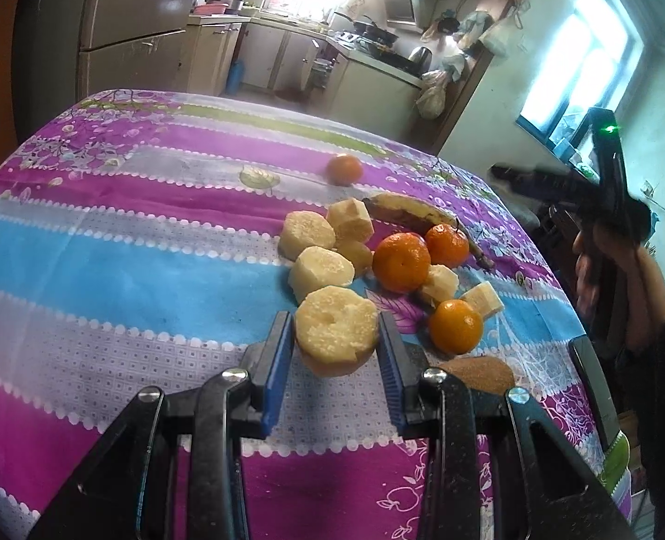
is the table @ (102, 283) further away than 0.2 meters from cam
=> No
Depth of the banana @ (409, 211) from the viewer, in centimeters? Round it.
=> It's roughly 26 centimeters from the lens.
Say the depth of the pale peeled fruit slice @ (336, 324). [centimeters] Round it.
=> I'd estimate 11 centimeters.
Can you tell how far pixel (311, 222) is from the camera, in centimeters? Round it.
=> Pixel (311, 222) sits about 20 centimeters away.
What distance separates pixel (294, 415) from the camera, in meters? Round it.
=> The depth is 0.13 meters.
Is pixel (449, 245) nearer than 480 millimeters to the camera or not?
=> Yes
